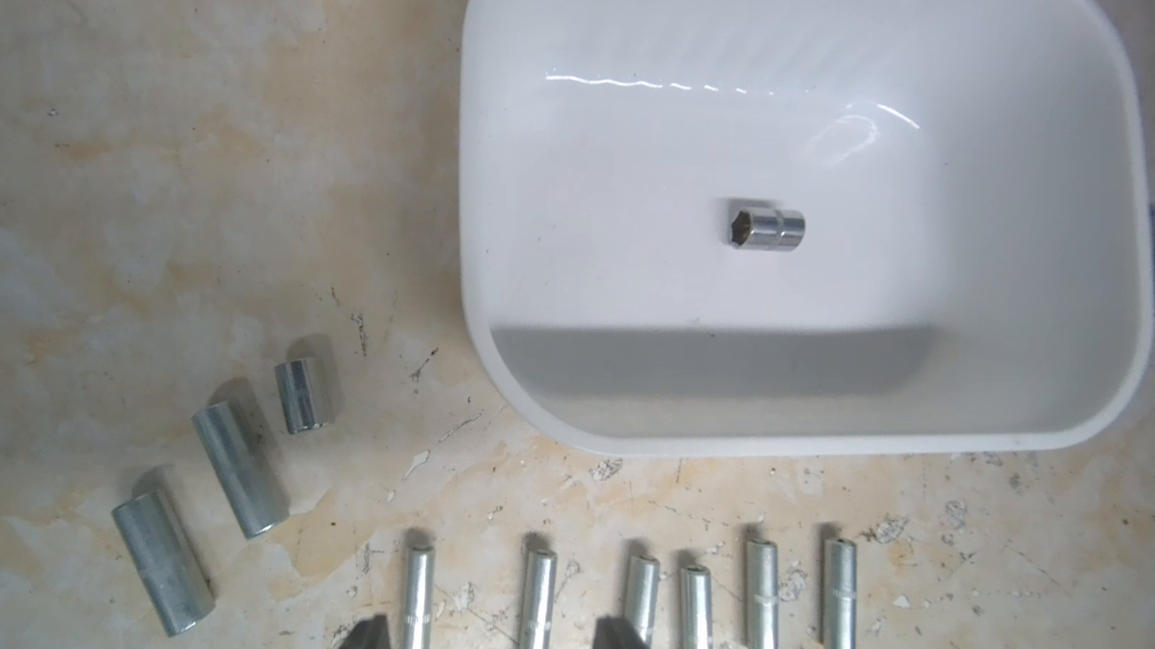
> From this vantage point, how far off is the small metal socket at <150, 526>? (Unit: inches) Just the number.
6.8
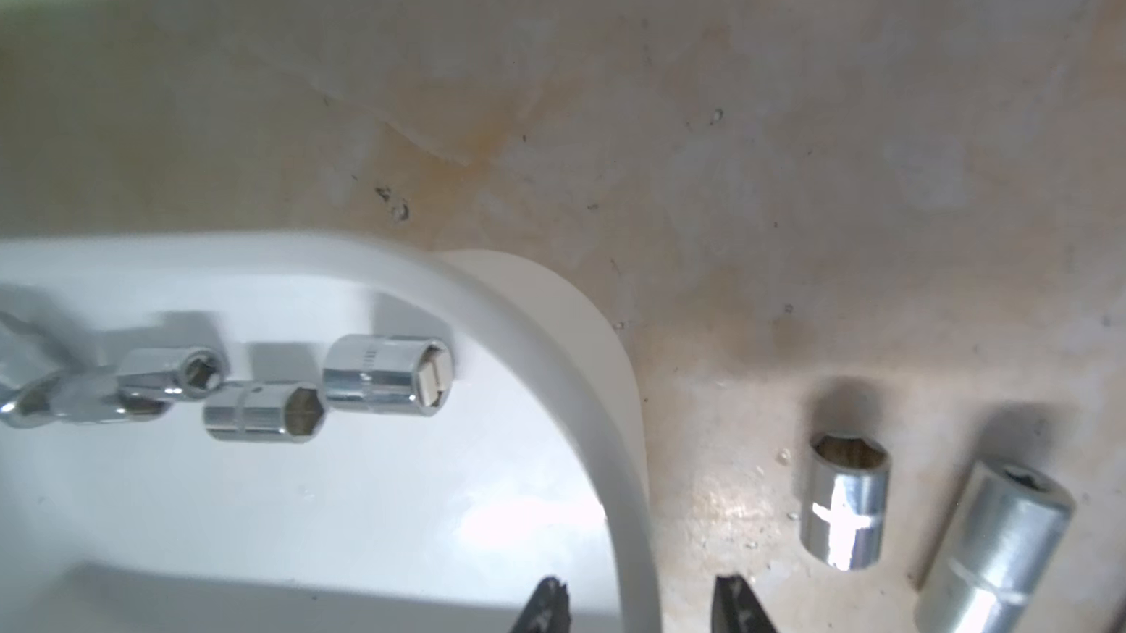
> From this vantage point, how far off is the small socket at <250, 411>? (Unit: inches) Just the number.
4.9
